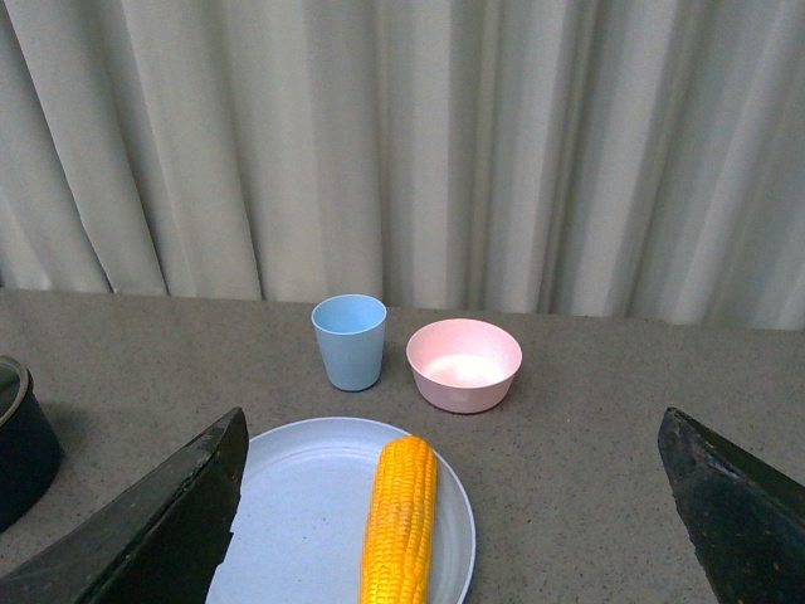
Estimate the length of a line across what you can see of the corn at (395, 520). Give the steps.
Real span ≈ 4.5 cm
Endpoints: (369, 518), (433, 523)
Apparent span = √((433 − 369)² + (523 − 518)²) = 64 px
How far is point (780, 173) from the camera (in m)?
0.575
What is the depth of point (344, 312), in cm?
55.4
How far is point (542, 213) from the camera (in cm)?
61.7
